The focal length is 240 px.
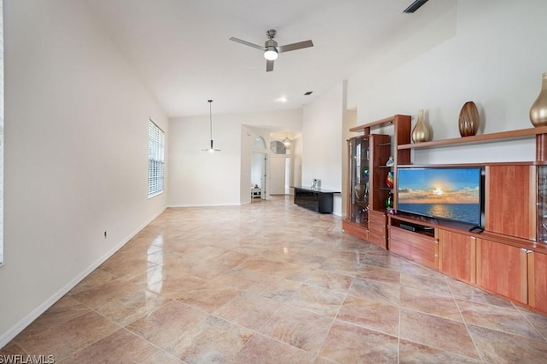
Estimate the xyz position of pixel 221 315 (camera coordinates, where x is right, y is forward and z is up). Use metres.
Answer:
(-0.44, 2.08, -1.13)

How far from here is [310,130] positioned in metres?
8.30

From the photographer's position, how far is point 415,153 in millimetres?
3861

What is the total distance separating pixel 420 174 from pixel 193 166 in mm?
7090

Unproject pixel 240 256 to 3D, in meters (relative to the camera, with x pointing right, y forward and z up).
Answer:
(-0.48, 3.53, -1.07)

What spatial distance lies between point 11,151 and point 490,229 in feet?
14.1

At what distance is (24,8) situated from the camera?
1868 millimetres

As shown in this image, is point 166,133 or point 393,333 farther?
point 166,133

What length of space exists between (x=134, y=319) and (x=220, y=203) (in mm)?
6817

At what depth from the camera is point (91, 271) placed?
291 cm

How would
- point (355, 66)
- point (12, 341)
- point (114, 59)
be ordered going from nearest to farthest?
point (12, 341) → point (114, 59) → point (355, 66)

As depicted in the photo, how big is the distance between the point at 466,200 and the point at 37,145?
4301 mm

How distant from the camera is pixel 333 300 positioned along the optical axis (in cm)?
230

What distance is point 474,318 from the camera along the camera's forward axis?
202 centimetres

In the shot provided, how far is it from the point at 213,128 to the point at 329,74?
14.9 ft

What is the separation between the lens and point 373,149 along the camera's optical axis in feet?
14.1

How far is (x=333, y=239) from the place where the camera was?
14.5ft

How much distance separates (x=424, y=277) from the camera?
2.82 m

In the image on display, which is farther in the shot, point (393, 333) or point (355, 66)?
point (355, 66)

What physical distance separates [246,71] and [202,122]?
4060 mm

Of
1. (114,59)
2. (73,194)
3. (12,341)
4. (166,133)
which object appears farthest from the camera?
(166,133)

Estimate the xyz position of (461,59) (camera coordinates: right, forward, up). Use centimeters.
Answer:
(249, 319, 162)

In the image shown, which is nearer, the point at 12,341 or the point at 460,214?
the point at 12,341
